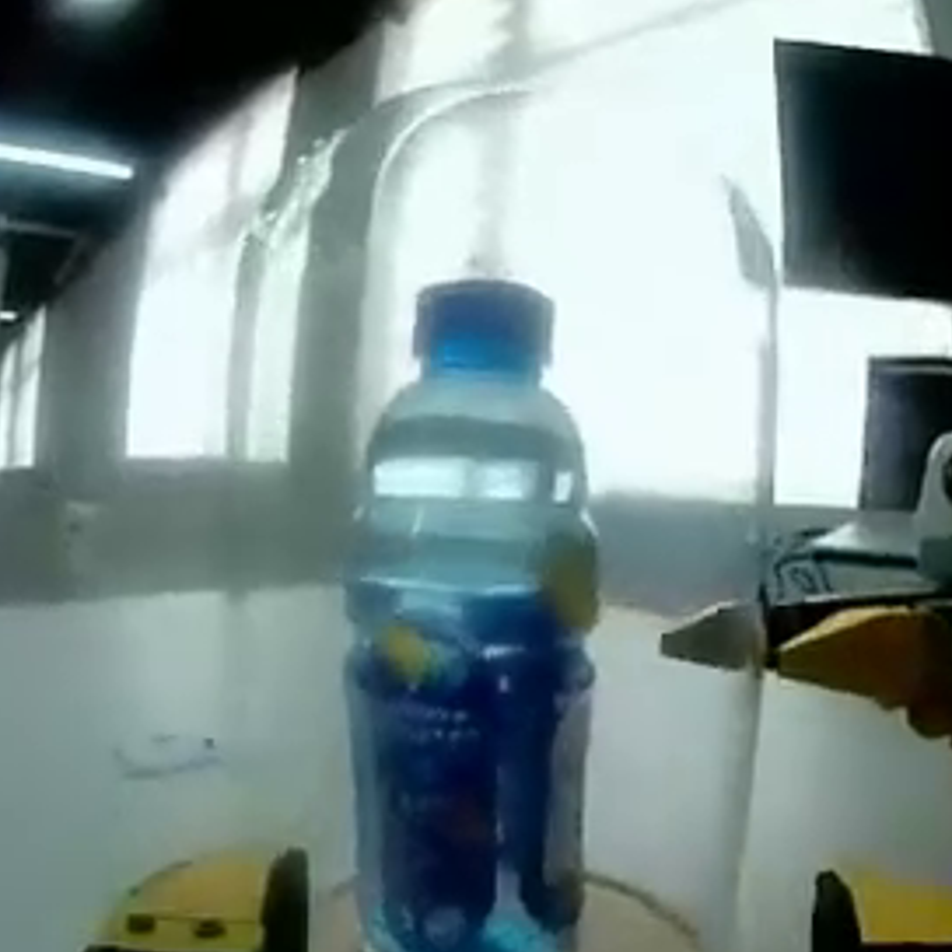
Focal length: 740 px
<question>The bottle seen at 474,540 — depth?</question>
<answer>17.9 centimeters</answer>
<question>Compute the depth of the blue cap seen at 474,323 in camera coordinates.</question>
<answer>18.7 centimeters</answer>
